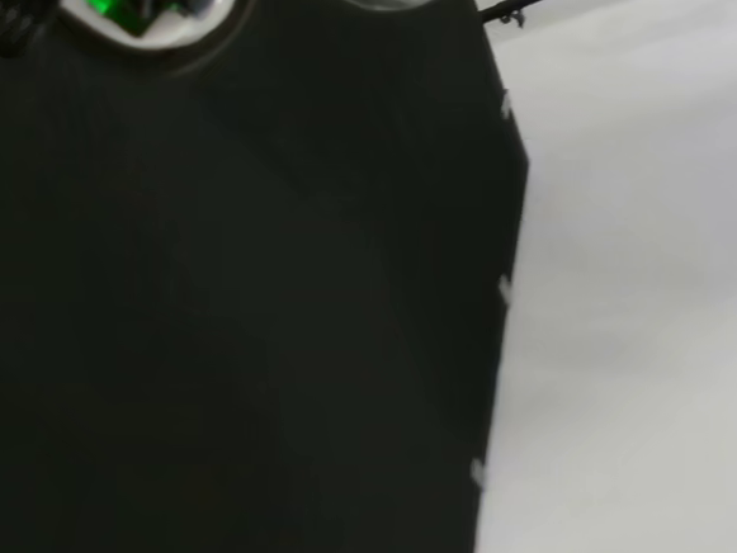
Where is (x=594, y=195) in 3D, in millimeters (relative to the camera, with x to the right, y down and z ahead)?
(303, -108, 1048)

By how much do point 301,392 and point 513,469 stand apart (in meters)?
0.39

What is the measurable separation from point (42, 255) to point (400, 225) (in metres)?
0.41

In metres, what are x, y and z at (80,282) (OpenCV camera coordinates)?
(-0.140, 0.003, 0.379)

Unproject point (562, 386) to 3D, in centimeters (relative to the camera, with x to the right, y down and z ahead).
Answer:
(22.0, 12.5, 88.3)

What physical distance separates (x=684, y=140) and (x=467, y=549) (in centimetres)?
61.1

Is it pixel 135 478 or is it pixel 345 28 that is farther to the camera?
pixel 345 28

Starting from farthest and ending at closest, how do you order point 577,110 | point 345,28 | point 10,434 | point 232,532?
point 577,110, point 345,28, point 232,532, point 10,434

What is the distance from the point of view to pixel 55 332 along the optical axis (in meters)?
0.36

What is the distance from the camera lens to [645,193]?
1.01 metres

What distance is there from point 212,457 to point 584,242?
0.68 metres

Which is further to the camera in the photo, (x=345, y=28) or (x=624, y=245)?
(x=624, y=245)

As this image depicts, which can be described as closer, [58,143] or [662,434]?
[58,143]

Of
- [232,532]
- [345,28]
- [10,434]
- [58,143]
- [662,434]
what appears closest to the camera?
[10,434]

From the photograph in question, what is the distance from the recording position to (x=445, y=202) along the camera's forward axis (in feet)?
2.75

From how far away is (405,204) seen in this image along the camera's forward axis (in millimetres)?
741

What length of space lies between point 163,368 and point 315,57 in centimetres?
29.7

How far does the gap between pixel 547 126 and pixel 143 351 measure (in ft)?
2.95

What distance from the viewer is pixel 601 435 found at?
0.82m

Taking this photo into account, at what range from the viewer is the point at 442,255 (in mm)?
816

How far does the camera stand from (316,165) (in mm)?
596

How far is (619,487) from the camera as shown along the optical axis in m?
0.78

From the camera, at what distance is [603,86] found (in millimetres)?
1178
